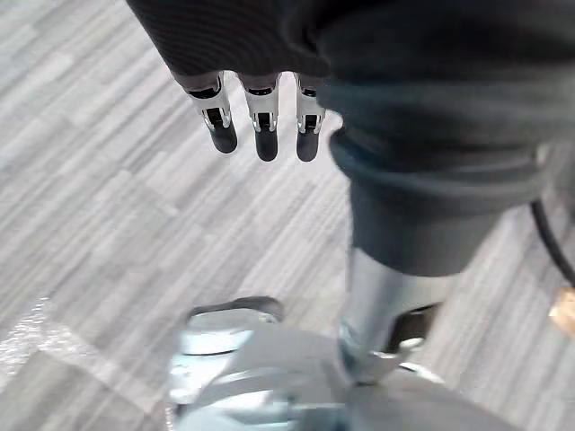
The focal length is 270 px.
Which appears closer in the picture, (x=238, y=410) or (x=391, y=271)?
(x=391, y=271)

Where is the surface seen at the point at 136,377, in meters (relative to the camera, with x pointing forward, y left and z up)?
(0.461, 0.269, -0.260)

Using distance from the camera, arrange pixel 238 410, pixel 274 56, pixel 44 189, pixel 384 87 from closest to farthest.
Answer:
pixel 384 87
pixel 274 56
pixel 238 410
pixel 44 189

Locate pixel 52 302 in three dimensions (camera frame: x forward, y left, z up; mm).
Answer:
(465, 414, -134)

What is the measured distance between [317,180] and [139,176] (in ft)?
1.184

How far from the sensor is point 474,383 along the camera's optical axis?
0.607 metres

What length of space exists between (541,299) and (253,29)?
0.906m

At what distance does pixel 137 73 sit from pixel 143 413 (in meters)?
0.651

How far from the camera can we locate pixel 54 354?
0.452 m

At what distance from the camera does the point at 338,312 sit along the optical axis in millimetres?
561

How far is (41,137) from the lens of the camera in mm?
515

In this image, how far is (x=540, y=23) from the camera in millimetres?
41

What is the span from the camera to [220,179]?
0.562 meters

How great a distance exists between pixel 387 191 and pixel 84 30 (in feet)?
2.627

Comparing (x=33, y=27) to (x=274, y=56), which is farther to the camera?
(x=33, y=27)

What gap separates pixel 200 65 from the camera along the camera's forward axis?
9.3 cm

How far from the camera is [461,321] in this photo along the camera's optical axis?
0.618 meters

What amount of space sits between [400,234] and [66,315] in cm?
59.7

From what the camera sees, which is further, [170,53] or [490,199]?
[170,53]

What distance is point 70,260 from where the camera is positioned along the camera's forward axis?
1.580ft

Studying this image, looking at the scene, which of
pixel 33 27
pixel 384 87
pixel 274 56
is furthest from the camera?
pixel 33 27

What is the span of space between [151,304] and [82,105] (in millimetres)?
418

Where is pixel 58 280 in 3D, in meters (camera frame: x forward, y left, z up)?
(0.472, 0.410, -0.099)
